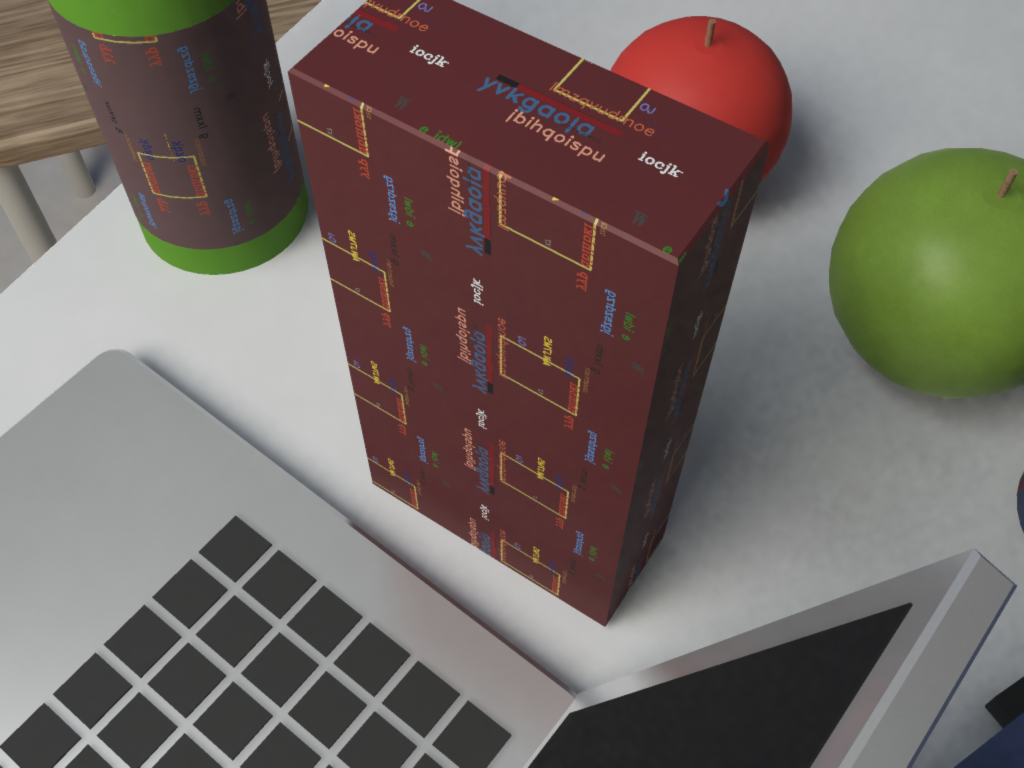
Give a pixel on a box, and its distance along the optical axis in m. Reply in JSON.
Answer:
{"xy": [521, 281], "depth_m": 0.238}

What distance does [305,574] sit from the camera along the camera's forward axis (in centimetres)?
34.9

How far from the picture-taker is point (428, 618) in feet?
1.12

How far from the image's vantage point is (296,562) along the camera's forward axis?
352 millimetres

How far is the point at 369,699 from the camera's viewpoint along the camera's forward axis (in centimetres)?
32.9

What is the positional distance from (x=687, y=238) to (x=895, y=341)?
0.588 ft

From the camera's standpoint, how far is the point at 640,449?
0.26 meters

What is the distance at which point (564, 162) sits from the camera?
217mm

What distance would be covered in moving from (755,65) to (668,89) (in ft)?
0.11

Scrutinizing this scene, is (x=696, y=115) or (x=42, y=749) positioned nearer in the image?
(x=696, y=115)

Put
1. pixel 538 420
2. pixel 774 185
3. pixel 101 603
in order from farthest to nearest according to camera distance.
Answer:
1. pixel 774 185
2. pixel 101 603
3. pixel 538 420

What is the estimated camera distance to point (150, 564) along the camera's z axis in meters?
0.35

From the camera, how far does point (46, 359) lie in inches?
16.04

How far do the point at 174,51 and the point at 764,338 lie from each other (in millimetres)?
222

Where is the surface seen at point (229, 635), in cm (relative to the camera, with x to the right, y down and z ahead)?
(-8.4, 7.5, 33.9)

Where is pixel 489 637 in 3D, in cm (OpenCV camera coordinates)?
(-0.7, 7.6, 34.0)

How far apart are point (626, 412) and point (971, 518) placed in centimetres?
18.0

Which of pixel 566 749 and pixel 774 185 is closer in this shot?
pixel 566 749
